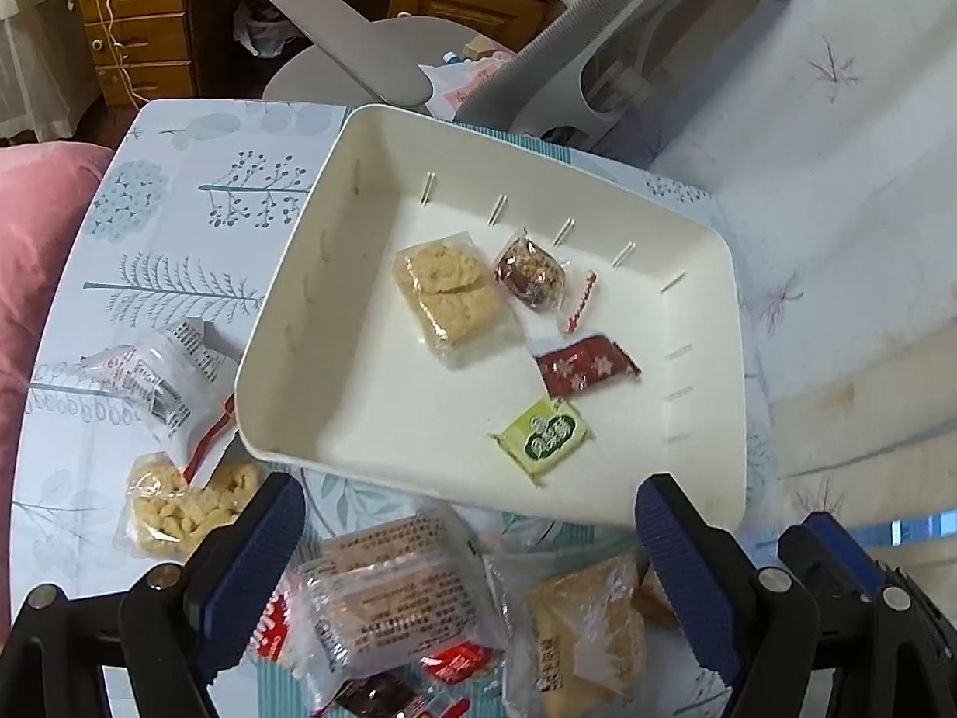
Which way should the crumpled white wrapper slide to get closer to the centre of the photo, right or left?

right

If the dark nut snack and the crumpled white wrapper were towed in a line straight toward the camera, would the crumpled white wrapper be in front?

yes

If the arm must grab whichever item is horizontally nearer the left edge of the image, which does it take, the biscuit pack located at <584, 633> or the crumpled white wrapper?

the crumpled white wrapper

